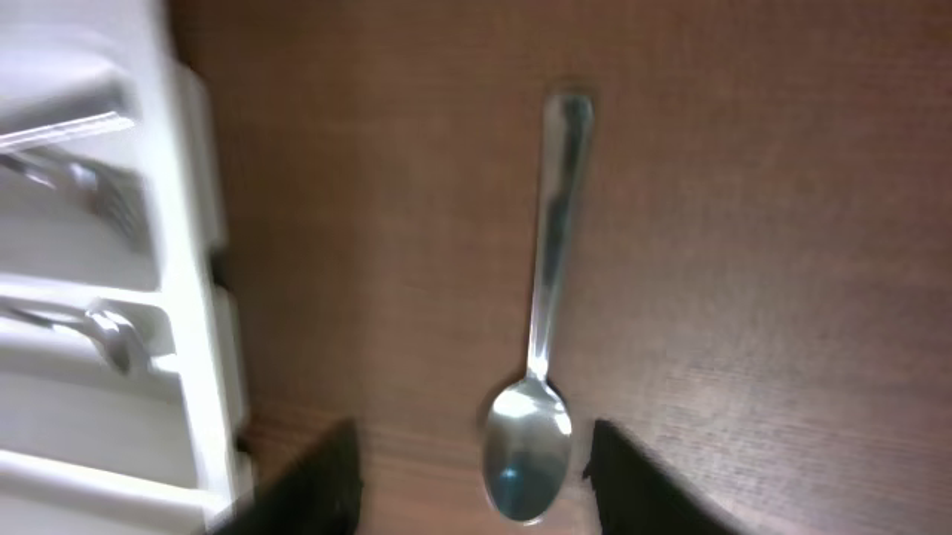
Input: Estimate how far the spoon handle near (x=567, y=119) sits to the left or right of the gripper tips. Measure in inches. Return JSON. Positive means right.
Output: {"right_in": 1.4}
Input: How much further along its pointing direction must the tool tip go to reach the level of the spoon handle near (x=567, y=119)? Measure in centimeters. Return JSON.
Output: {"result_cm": 12.4}
